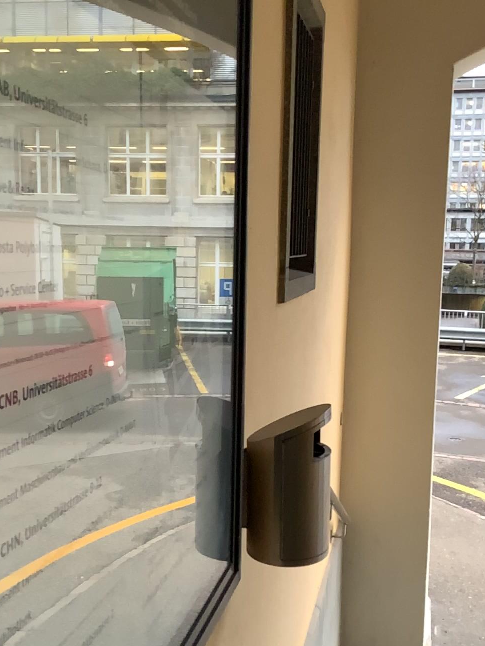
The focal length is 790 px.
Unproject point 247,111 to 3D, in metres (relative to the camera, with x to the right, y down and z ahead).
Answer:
(0.01, -0.47, 1.77)

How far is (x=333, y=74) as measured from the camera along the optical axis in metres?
2.90

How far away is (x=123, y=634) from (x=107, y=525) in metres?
0.15

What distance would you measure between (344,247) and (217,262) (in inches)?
109

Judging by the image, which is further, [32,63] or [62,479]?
[62,479]

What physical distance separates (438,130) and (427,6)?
0.59 metres

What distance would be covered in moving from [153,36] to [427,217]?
312 cm

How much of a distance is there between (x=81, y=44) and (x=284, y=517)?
43.7 inches

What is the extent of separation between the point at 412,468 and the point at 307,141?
204cm

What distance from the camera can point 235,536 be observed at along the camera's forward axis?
1.56m

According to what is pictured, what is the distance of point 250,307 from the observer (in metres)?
1.79

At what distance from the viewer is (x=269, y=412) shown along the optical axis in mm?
2045

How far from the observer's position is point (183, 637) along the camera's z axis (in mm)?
1172

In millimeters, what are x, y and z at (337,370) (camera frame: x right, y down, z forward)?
(396, 201, 3311)

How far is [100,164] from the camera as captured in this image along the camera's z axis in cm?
85

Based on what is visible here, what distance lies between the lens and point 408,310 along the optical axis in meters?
3.99

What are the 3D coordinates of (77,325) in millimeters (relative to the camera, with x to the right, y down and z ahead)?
(-165, 3, 799)

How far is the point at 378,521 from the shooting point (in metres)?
4.11

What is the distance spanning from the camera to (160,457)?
108 centimetres
